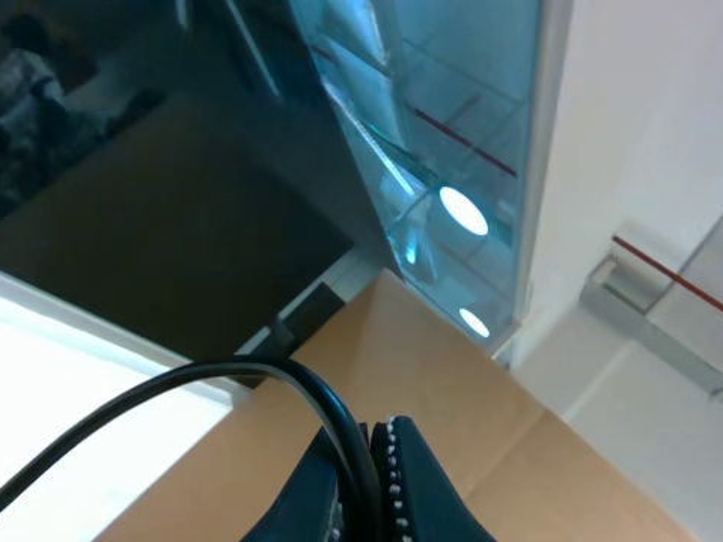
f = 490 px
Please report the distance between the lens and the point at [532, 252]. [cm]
175.7 centimetres

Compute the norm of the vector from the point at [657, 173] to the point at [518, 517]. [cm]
190.2 centimetres

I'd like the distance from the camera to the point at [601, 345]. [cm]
308.6 centimetres

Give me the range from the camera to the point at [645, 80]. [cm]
143.1 centimetres

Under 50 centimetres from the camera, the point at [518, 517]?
no

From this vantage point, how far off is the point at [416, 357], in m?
0.926 metres

